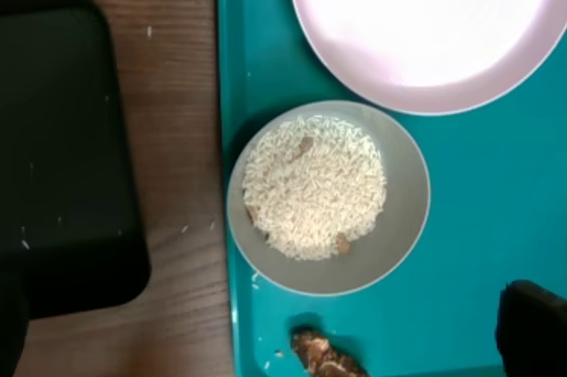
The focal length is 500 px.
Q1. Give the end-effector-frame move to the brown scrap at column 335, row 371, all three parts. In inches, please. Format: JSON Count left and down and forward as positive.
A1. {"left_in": -2.0, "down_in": 9.1, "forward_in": 6.3}

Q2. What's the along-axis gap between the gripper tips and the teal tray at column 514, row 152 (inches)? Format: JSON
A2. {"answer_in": 9.1}

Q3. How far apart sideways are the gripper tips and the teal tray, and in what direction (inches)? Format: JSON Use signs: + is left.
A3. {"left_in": -6.9}

